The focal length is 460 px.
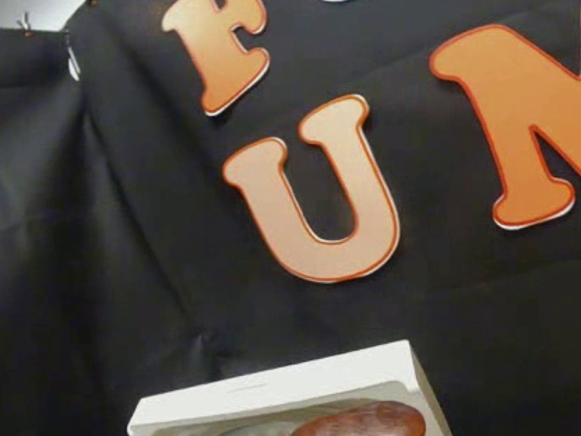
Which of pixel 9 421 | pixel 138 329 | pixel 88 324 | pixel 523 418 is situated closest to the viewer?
pixel 9 421

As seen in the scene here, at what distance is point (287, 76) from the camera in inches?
29.50

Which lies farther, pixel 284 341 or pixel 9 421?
pixel 284 341

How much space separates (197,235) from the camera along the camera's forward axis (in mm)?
945

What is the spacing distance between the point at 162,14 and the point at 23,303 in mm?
729

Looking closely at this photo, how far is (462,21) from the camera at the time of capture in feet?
1.88

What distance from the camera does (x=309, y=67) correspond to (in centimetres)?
72.2

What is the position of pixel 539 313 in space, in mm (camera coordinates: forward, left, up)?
(592, -375, -162)

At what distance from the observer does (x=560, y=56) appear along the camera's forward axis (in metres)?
0.51

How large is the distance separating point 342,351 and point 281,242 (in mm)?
259

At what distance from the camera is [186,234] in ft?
3.13

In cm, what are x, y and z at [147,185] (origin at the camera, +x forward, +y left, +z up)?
(97.7, 32.2, 8.5)

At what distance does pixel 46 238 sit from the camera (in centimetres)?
79.9

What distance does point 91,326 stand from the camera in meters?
0.78

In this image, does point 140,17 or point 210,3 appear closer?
point 210,3

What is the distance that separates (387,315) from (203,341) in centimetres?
44.5

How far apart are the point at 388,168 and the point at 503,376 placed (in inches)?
16.94

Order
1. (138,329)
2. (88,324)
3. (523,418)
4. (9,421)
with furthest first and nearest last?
1. (138,329)
2. (88,324)
3. (523,418)
4. (9,421)

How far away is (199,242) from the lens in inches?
37.22

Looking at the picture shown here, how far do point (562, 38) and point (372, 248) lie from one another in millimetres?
477

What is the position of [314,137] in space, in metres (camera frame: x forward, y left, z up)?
(0.732, -0.039, 0.150)

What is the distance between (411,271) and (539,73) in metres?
0.40

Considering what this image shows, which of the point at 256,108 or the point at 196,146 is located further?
the point at 196,146
